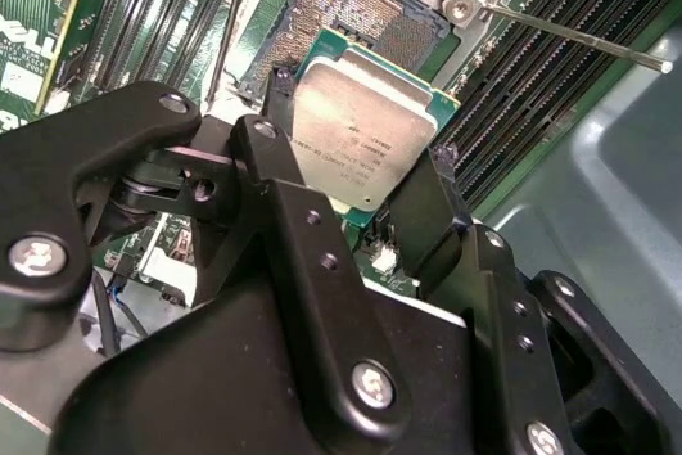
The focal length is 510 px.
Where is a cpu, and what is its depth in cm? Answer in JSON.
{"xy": [357, 130], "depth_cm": 14.7}
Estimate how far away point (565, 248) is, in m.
0.171
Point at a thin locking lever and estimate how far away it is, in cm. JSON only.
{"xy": [570, 35], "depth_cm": 12.4}
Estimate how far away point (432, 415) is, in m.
0.072
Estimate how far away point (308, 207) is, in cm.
9.0
